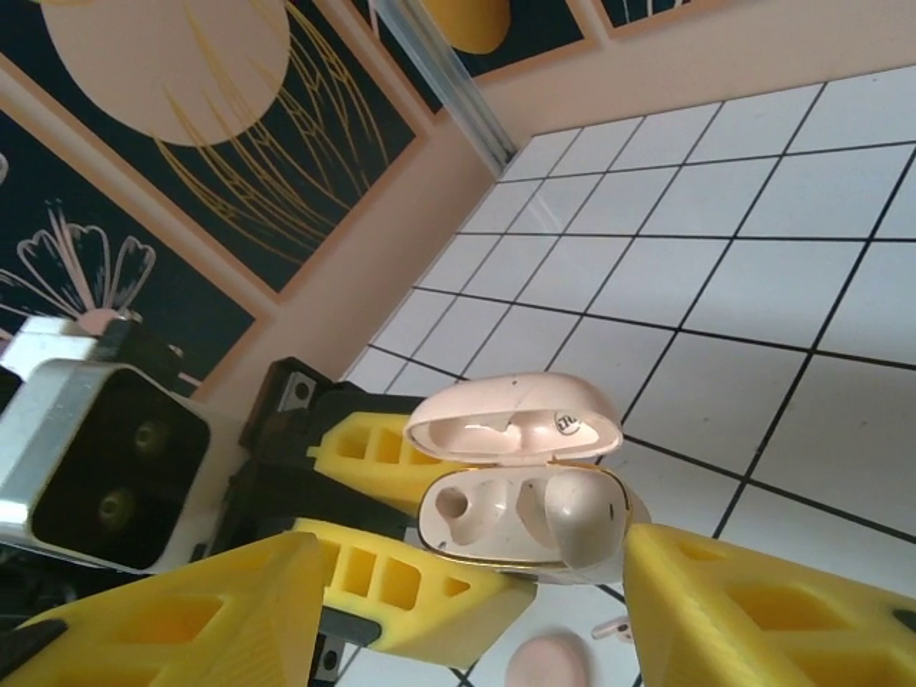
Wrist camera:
Q: If I tell someone to run a cable straight from the camera to one object, which needs more cable, the lid @ (x=536, y=418) or the round pink disc @ (x=548, y=661)?
A: The round pink disc
Q: Lowering the maximum range of a depth filter until one of the earbud @ (x=583, y=501) or the round pink disc @ (x=548, y=661) is dropped, which goes first?
A: The round pink disc
Q: In top-left-origin pixel coordinates, would checking whether the y of the round pink disc @ (x=548, y=661) exceeds the y of the earbud @ (x=583, y=501) return true?
A: Yes
